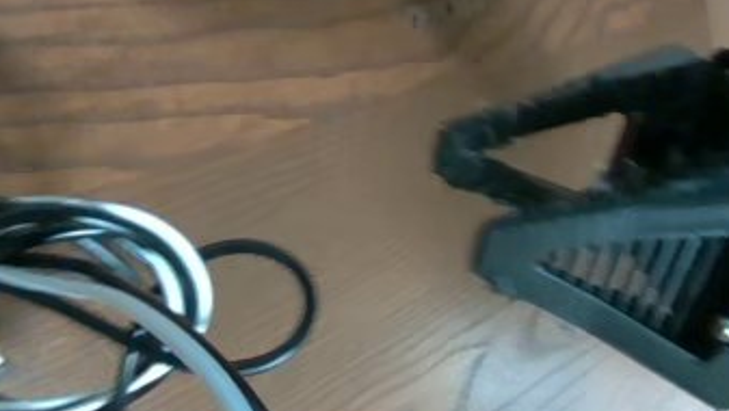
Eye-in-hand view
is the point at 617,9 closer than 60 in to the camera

Yes.

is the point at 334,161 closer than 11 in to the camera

No.

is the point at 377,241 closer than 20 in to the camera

Yes.

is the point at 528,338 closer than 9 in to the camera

No.

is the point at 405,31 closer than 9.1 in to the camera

No.

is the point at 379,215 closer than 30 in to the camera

Yes.

